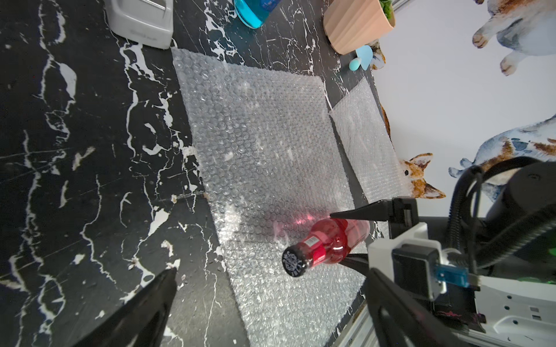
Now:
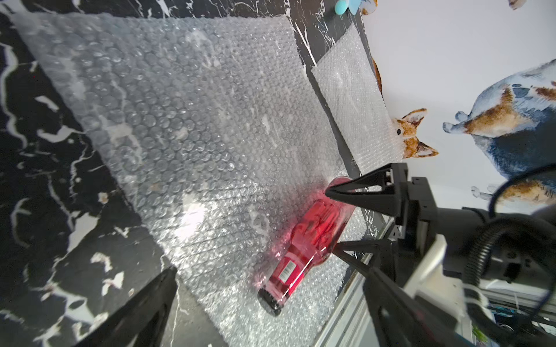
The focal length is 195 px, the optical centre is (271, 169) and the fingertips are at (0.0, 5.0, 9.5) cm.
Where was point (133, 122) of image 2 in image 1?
[198, 145]
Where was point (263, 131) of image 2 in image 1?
[287, 161]
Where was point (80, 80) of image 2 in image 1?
[170, 114]
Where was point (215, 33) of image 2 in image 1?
[257, 82]
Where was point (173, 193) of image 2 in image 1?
[219, 202]
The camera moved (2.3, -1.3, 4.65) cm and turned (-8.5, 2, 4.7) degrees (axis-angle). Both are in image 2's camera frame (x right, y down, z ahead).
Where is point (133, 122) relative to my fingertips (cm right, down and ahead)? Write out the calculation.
Match in image 1: (198, 145)
Lens distortion: small
Corrected for the turn = (198, 145) rotated by (8.5, -2, -4.7) degrees = (185, 121)
Disparity in x = 185 - 133 = 52 px
Pixels from centre = 185 - 271 = -86 px
Depth = (focal length × move right - pixels from centre × move ahead) / disparity = (195 × 2.3 - (-86) × 4.65) / 52 = (448.5 - (-399.9)) / 52 = 848.4 / 52 = 16.3 cm
Right of the camera ≈ -11.5 cm
Down from the camera ≈ -3.7 cm
Offset = (right, down, depth) - fingertips = (-11.5, -3.7, 16.3) - (0.0, 5.0, 9.5) = (-11.5, -8.7, 6.8) cm
Between the fingers? no
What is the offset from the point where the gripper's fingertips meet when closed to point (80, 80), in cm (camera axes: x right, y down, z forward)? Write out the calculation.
Match in image 1: (170, 114)
Lens distortion: small
Corrected for the turn = (170, 114) rotated by (8.5, -2, -4.7) degrees = (150, 89)
Disparity in x = 150 - 80 = 70 px
Pixels from centre = 150 - 271 = -121 px
Depth = (focal length × move right - pixels from centre × move ahead) / disparity = (195 × 2.3 - (-121) × 4.65) / 70 = (448.5 - (-562.65)) / 70 = 1011.15 / 70 = 14.4 cm
Right of the camera ≈ -14.2 cm
Down from the camera ≈ -6.2 cm
Offset = (right, down, depth) - fingertips = (-14.2, -6.2, 14.4) - (0.0, 5.0, 9.5) = (-14.2, -11.2, 4.9) cm
Between the fingers? no
